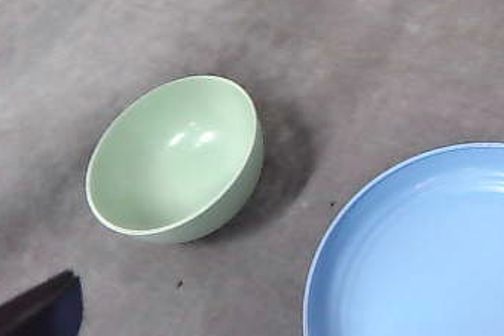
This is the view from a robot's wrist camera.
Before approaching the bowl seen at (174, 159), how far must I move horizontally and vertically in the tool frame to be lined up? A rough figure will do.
Shift 12 cm to the left and 15 cm down.
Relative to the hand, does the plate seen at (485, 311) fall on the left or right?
Easy: right.
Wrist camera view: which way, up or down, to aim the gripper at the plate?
Should be down.
